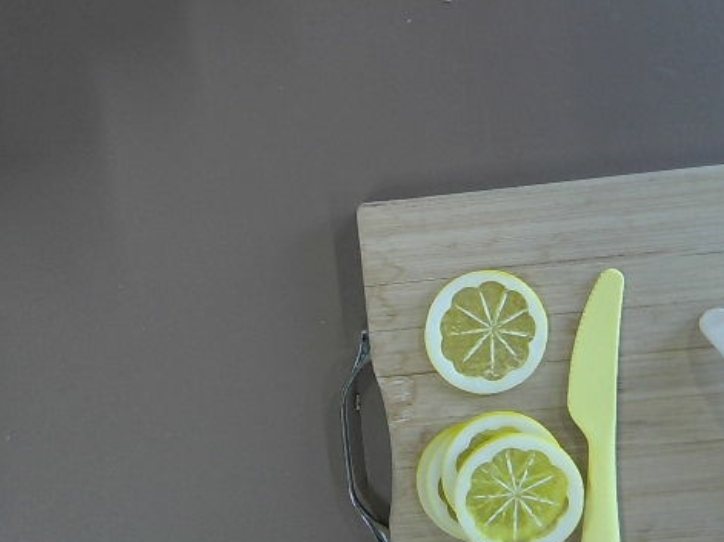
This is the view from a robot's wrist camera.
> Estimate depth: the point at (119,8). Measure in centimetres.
Roughly 35.8 centimeters
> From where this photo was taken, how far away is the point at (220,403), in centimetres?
Roughly 36.0 centimeters
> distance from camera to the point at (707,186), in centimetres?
Roughly 34.1 centimeters
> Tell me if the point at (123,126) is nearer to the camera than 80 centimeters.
Yes
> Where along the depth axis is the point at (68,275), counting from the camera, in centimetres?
Roughly 36.0 centimeters
